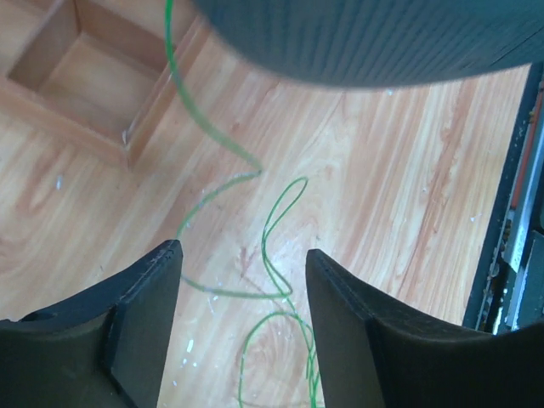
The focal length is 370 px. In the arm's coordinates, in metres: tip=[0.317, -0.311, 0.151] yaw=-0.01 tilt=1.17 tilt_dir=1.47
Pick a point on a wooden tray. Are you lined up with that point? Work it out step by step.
Wooden tray: pixel (59, 59)
Going straight down, the gripper lands at: (205, 280)
Error right in the picture ~ -0.123 m
Error up in the picture ~ 0.160 m
Picture right, in the arm's axes = (cos(yaw), sin(yaw)) = (cos(-0.01), sin(-0.01)) = (1.000, -0.010)
Picture up, in the arm's axes = (-sin(yaw), cos(yaw)) = (0.010, 1.000)
Move = error right * picture right + error up * picture up = -0.123 * (1.000, -0.010) + 0.160 * (0.010, 1.000) = (-0.121, 0.161) m
New position = tip + move = (0.317, -0.311) + (-0.121, 0.161) = (0.196, -0.150) m
Length of the move = sqrt((-0.121)**2 + 0.161**2) = 0.201 m
Lined up (within 0.02 m)? 0.201 >= 0.02, so no
